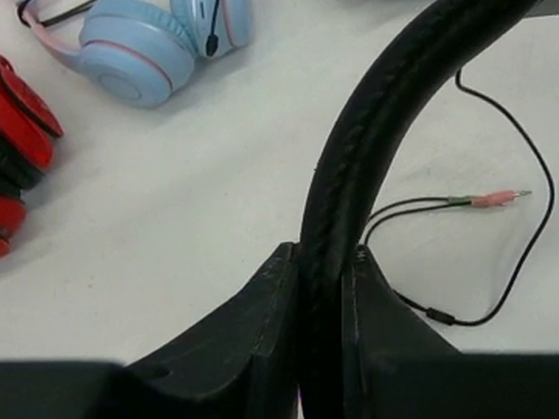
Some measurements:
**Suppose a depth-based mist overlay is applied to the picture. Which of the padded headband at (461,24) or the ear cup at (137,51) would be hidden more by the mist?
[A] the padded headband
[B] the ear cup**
[B] the ear cup

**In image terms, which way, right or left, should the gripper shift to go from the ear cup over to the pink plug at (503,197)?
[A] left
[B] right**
[B] right

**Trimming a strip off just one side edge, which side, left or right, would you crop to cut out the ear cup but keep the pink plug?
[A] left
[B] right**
[A] left

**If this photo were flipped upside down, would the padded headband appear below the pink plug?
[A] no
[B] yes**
[B] yes

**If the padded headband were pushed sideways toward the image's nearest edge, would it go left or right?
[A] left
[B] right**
[B] right

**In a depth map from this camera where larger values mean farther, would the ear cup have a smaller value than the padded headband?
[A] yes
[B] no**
[B] no

